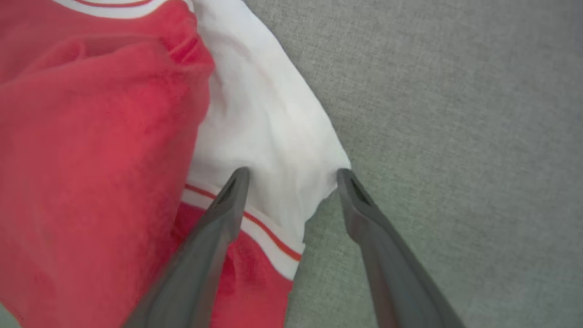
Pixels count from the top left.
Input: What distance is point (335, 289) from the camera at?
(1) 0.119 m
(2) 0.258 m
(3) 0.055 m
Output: (1)
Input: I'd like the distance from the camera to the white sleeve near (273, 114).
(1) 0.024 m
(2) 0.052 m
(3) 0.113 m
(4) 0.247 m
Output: (3)
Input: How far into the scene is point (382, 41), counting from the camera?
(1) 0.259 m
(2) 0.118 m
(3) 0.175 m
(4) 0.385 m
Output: (2)
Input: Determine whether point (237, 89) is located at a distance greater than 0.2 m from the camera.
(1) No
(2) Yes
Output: (1)
